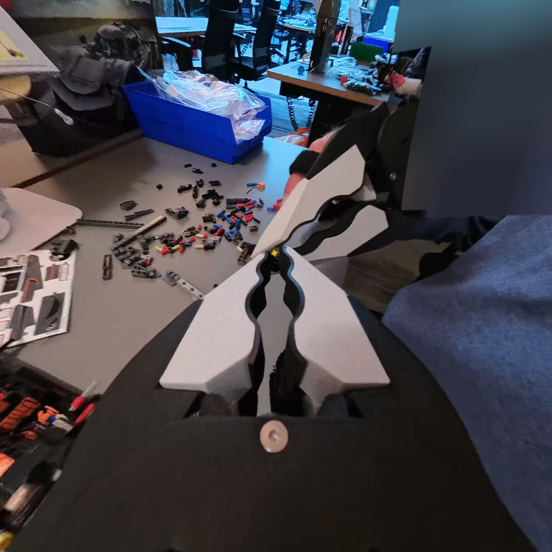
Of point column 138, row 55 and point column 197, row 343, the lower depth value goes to point column 197, row 343.
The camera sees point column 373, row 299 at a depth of 1322 millimeters.
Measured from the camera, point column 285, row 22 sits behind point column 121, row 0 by 4118 millimeters.
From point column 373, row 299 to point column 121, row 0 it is 1410 millimeters.
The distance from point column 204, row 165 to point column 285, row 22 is 6290 millimeters.
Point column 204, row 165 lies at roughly 544 millimeters from the camera.
